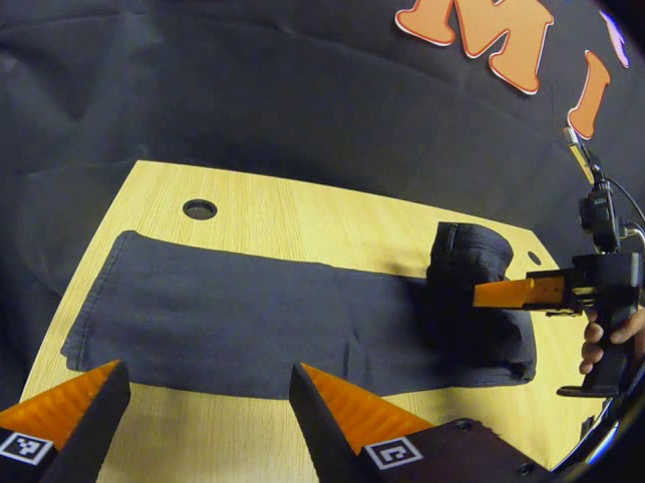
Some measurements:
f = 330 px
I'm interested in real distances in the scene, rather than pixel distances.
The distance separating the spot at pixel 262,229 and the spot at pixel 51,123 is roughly 50.5 centimeters.
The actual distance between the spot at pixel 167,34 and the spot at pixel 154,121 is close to 20.8 centimeters.
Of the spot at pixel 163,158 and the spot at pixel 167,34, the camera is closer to the spot at pixel 167,34.
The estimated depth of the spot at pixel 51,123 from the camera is 43.3 centimeters.
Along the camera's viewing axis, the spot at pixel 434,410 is 33.7 centimeters out.
